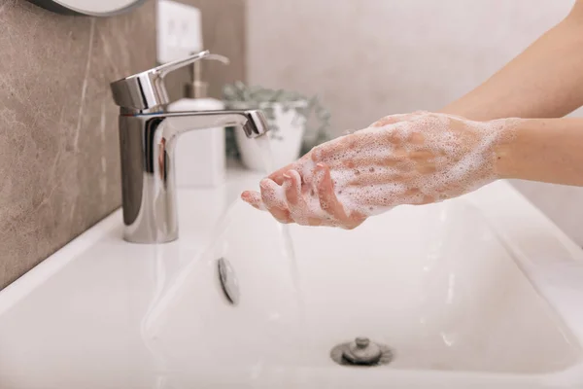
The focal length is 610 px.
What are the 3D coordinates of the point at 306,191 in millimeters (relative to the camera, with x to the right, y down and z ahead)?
(12, -3, 498)

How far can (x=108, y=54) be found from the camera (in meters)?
0.71

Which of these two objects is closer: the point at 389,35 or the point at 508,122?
the point at 508,122

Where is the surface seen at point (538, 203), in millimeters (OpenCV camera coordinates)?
(568, 21, 1409)

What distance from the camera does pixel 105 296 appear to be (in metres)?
0.50

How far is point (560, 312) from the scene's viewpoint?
463mm

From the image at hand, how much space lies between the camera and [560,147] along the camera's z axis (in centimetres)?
46

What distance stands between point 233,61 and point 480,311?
0.90 meters

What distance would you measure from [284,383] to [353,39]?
115 centimetres

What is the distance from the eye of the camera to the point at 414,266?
76cm

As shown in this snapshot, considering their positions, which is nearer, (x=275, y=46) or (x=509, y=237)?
(x=509, y=237)

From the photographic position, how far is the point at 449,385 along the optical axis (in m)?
0.36

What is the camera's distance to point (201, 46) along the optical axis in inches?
43.6

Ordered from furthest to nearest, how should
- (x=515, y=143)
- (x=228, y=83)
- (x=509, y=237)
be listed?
(x=228, y=83) > (x=509, y=237) > (x=515, y=143)

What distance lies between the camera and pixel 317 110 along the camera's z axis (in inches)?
45.4

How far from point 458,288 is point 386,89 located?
834 mm

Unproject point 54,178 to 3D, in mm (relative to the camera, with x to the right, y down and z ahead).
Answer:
(-225, -15, 584)

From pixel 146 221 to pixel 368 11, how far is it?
3.09 ft

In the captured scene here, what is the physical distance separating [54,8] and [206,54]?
14 centimetres

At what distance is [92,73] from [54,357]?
0.36 m

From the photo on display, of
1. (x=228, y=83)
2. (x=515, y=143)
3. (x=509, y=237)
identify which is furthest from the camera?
(x=228, y=83)

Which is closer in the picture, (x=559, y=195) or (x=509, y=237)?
(x=509, y=237)

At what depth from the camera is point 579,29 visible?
70cm
